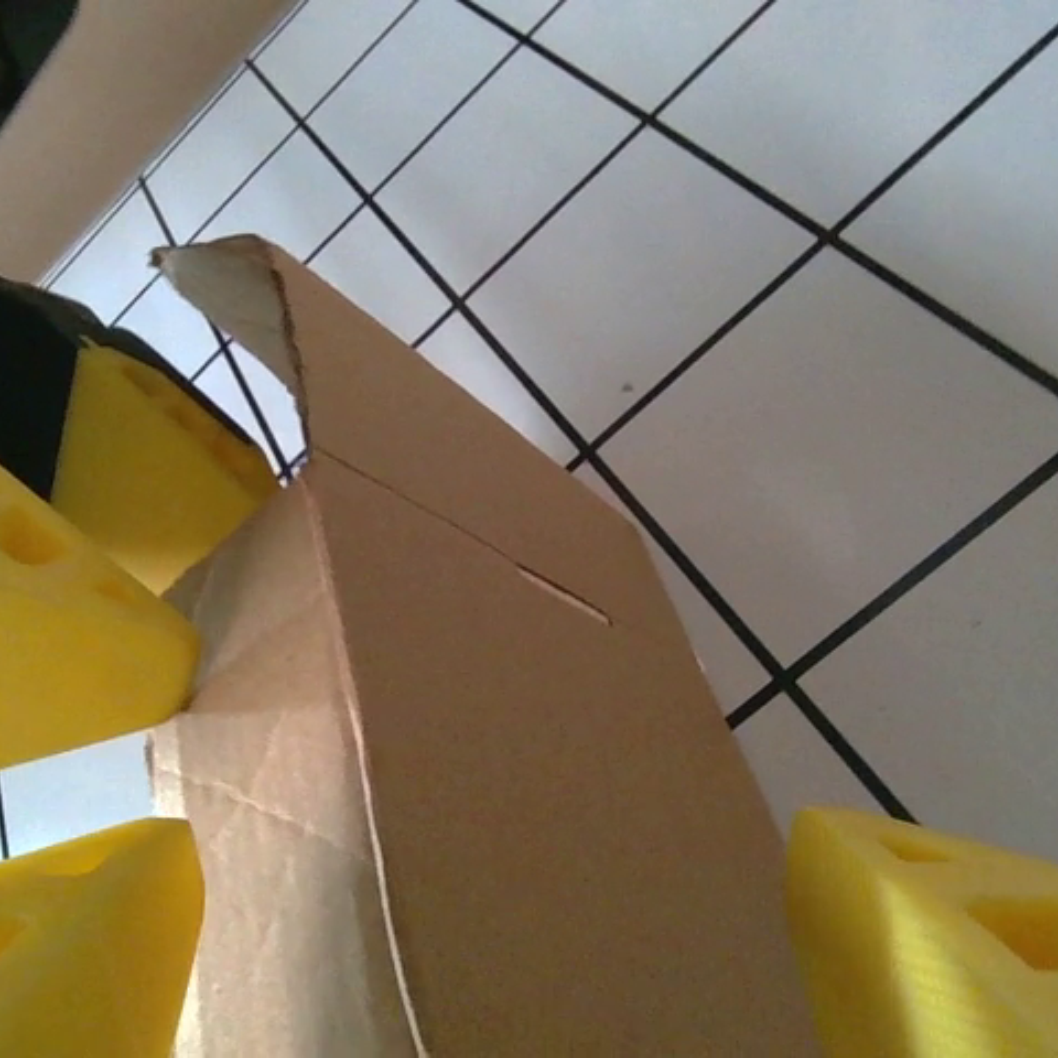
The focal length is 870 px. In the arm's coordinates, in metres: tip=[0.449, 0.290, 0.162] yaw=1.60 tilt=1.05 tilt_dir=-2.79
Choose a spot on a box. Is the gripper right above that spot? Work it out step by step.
Box: at (448, 772)
Spot straight below the gripper: (788, 938)
Offset right in the image ≈ -0.010 m
Offset up in the image ≈ 0.012 m
Image right, in the arm's axes = (cos(yaw), sin(yaw)) = (cos(1.60), sin(1.60)) = (-0.029, 1.000)
Image up, in the arm's axes = (-sin(yaw), cos(yaw)) = (-1.000, -0.029)
Move = offset right * image right + offset up * image up = -0.010 * (-0.029, 1.000) + 0.012 * (-1.000, -0.029) = (-0.012, -0.010) m
Goal = tip + move = (0.449, 0.290) + (-0.012, -0.010) = (0.437, 0.280) m
Distance to move = sqrt((-0.012)^2 + (-0.010)^2) = 0.016 m
Lined up (within 0.02 m)? 0.016 < 0.02, so yes
